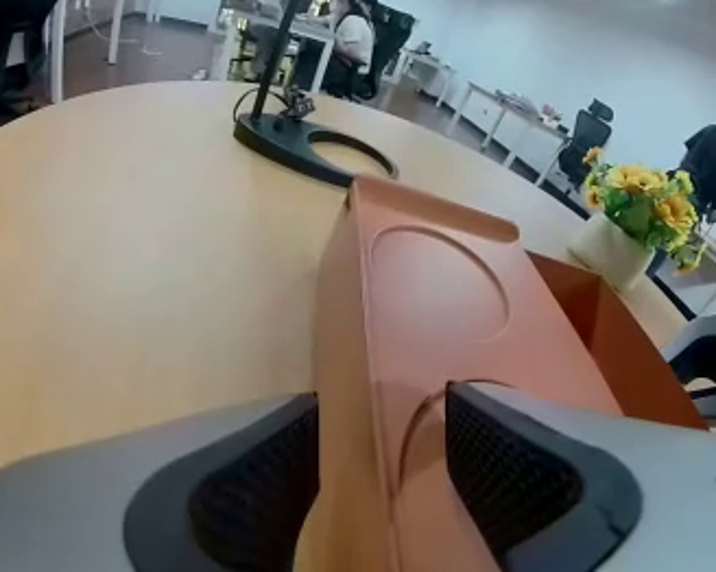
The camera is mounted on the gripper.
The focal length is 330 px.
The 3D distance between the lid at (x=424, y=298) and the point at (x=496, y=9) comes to 530.9 cm.
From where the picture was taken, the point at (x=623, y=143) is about 242.4 cm away.
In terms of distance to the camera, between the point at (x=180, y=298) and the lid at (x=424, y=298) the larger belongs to the point at (x=180, y=298).
